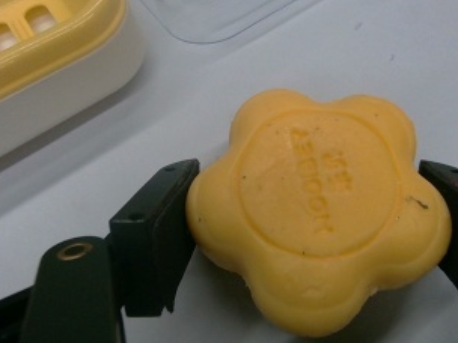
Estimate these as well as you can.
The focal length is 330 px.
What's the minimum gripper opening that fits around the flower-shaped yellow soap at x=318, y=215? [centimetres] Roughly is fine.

A grasp on the flower-shaped yellow soap at x=318, y=215 requires a jaw opening of about 5 centimeters.

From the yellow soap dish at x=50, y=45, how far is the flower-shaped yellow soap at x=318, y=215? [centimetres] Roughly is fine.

Between the yellow soap dish at x=50, y=45 and the flower-shaped yellow soap at x=318, y=215, the distance is 10 centimeters.

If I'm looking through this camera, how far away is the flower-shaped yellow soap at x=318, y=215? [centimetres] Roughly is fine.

The scene depth at the flower-shaped yellow soap at x=318, y=215 is 6 centimeters.

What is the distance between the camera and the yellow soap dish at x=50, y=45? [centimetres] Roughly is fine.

In this image, the depth of the yellow soap dish at x=50, y=45 is roughly 10 centimeters.

